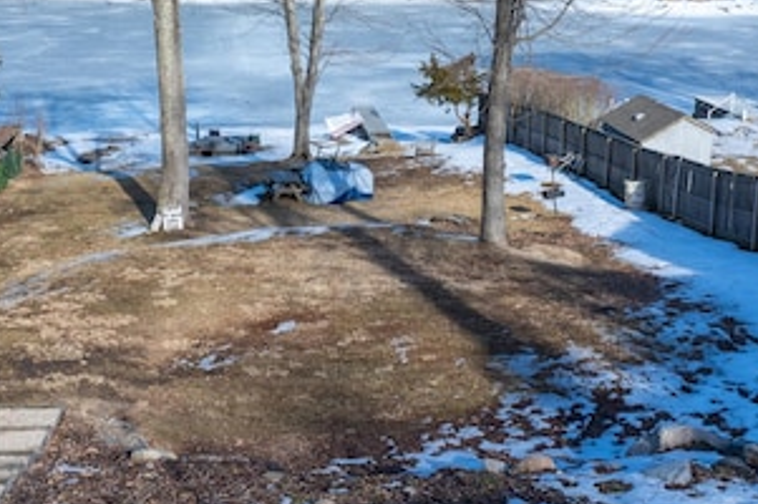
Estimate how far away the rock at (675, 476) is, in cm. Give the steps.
Edges: (650, 478), (693, 461)
Actual size ≈ 31.8 cm
Apparent size = √((693 - 650)² + (478 - 461)²) = 46 px
Focal length ≈ 1220 px
Depth = focal length · actual size / apparent size = 1220 · 31.8 / 46 = 843.4 cm
